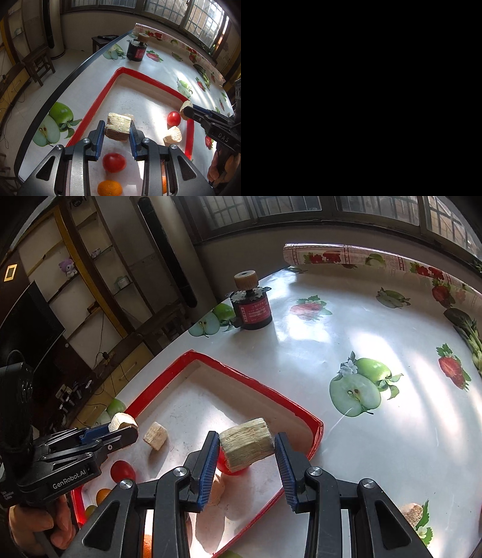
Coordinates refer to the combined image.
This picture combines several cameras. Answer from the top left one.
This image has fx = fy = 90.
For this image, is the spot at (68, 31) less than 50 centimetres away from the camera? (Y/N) N.
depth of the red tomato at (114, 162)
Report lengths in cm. Roughly 10.1 centimetres.
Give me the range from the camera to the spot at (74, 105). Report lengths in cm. Roughly 15.9 centimetres.
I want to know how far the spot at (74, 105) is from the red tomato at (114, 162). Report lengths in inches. Roughly 4.7 inches.
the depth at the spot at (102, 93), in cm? Roughly 16.1 centimetres.
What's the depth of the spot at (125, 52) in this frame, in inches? Roughly 11.6 inches.
